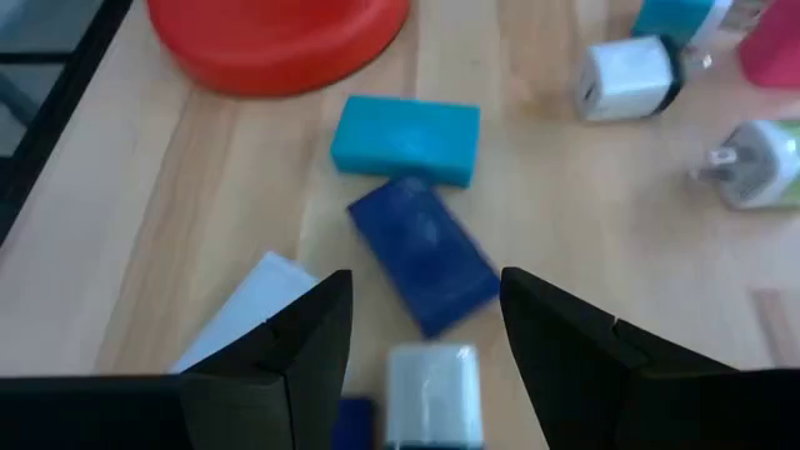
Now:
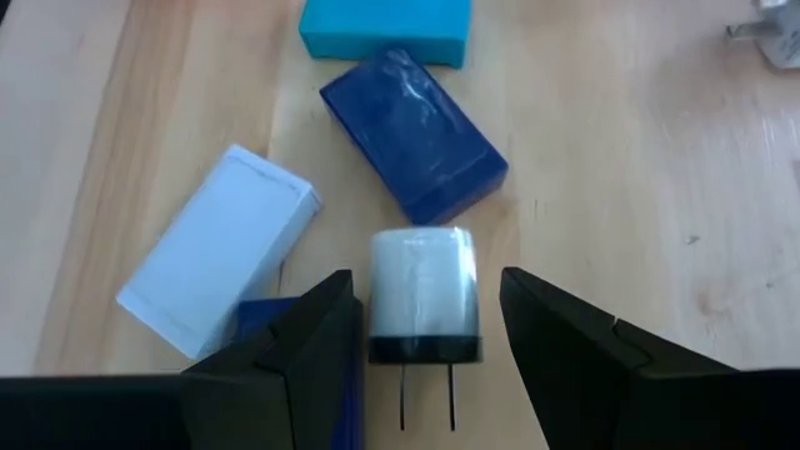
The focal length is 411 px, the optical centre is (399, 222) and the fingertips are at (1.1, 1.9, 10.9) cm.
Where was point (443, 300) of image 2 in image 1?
[449, 412]
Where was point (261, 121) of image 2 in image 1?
[291, 225]
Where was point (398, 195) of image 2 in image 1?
[411, 308]
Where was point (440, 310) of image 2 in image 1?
[446, 421]
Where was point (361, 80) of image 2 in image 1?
[383, 201]
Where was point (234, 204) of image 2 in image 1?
[266, 307]
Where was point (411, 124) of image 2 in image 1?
[425, 245]
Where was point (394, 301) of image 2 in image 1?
[407, 411]
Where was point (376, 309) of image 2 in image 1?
[391, 417]
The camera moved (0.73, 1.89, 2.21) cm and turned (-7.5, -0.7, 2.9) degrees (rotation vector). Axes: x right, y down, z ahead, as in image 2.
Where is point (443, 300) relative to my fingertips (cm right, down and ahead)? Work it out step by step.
Same point in image 1: (449, 412)
Lens distortion: small
Corrected for the turn = (449, 412) rotated by (7.5, 0.7, -2.9) degrees = (459, 348)
Shift in y = 348 - 300 = 48 px
Pixels from centre = 348 - 222 = 126 px
Depth = (focal length × move down - pixels from centre × move ahead) / shift = (411 × 1.89 - 126 × 2.21) / 48 = (776.79 - 278.46) / 48 = 498.33 / 48 = 10.4 cm
Right of the camera = (x - centre x) × depth / focal length = (443 - 399) × 10.4 / 411 = 1.1 cm
Down from the camera = (y - centre y) × depth / focal length = (300 - 222) × 10.4 / 411 = 2.0 cm
From the fingertips = (right, down, depth) - fingertips = (1.1, 2.0, 10.4) - (1.1, 1.9, 10.9) = (0.0, 0.1, -0.5) cm
Between the fingers? yes
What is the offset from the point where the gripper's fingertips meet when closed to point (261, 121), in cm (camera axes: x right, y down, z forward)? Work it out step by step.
Same point in image 1: (291, 225)
Lens distortion: small
Corrected for the turn = (291, 225) rotated by (7.5, 0.7, -2.9) degrees = (295, 176)
Shift in y = 176 - 121 = 55 px
Pixels from centre = 176 - 222 = -46 px
Depth = (focal length × move down - pixels from centre × move ahead) / shift = (411 × 1.89 - (-46) × 2.21) / 55 = (776.79 - (-101.66)) / 55 = 878.45 / 55 = 16.0 cm
Right of the camera = (x - centre x) × depth / focal length = (261 - 399) × 16.0 / 411 = -5.4 cm
Down from the camera = (y - centre y) × depth / focal length = (121 - 222) × 16.0 / 411 = -3.9 cm
From the fingertips = (right, down, depth) - fingertips = (-5.4, -3.9, 16.0) - (1.1, 1.9, 10.9) = (-6.5, -5.8, 5.1) cm
Between the fingers? no
